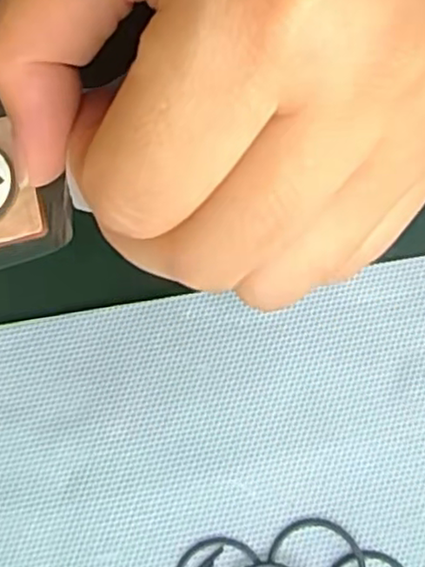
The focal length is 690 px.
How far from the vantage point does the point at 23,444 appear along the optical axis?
16.2 cm

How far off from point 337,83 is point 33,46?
0.204 ft

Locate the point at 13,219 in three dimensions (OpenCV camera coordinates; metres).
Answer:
(-0.045, -0.015, 0.155)

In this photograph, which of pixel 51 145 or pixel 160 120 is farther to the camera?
pixel 51 145

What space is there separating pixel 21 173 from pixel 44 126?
0.012 metres

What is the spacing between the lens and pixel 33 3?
0.124 metres

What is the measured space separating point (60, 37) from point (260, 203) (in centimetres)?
5.2

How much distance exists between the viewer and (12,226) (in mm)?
155

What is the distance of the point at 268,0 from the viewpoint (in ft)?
0.289

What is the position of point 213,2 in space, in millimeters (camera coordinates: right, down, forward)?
(0, -38, 90)

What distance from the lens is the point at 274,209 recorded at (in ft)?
0.366

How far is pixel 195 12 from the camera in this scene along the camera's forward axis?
0.092m

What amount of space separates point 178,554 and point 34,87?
0.102 meters

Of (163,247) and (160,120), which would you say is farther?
(163,247)

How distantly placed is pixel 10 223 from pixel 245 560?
89 millimetres

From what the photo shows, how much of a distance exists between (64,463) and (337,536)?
0.062 metres

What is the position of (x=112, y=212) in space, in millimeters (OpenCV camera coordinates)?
(-17, -12, 114)

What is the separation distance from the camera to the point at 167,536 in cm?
15.5

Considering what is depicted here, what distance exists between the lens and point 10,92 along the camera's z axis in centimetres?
13.1

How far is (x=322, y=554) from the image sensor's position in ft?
0.502
